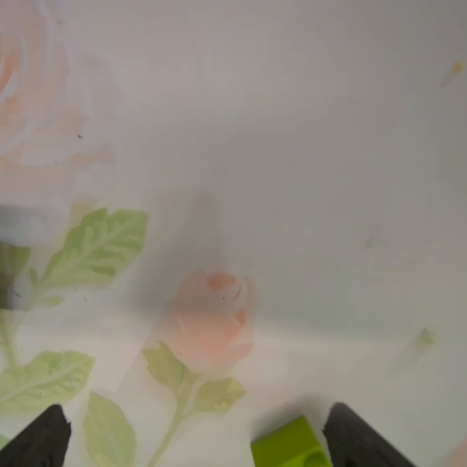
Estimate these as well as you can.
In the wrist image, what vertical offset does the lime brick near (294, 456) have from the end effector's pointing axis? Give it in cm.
4.4 cm down.

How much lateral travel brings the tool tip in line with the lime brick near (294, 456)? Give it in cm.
4.4 cm to the right.

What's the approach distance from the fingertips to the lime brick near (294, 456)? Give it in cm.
Roughly 1.2 cm.

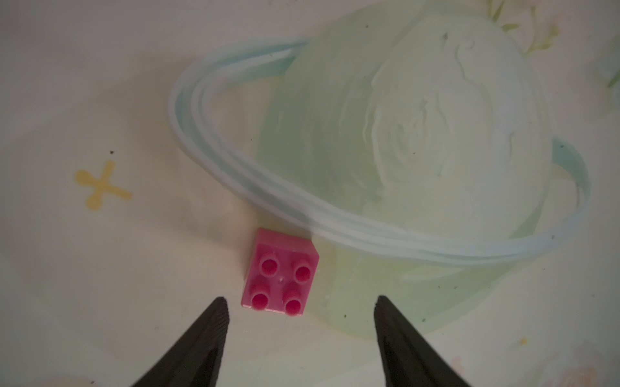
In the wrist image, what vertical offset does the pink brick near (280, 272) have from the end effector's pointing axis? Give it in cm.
0.6 cm up.

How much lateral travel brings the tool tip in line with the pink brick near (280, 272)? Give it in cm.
1.1 cm to the left.

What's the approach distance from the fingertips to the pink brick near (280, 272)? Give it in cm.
Roughly 1.4 cm.

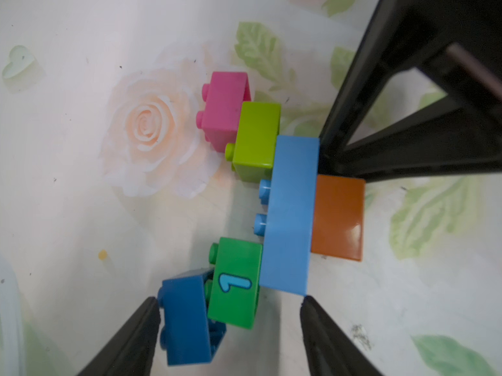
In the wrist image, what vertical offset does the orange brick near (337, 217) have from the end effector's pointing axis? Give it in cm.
3.6 cm up.

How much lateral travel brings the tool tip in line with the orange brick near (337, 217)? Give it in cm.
4.4 cm to the right.

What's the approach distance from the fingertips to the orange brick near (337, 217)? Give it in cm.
Roughly 1.3 cm.

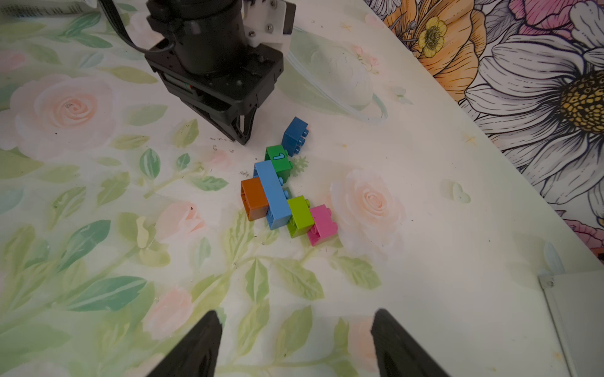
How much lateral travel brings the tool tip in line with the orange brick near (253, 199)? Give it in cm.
4.4 cm to the left.

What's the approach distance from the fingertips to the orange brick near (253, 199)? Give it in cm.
Roughly 12.3 cm.

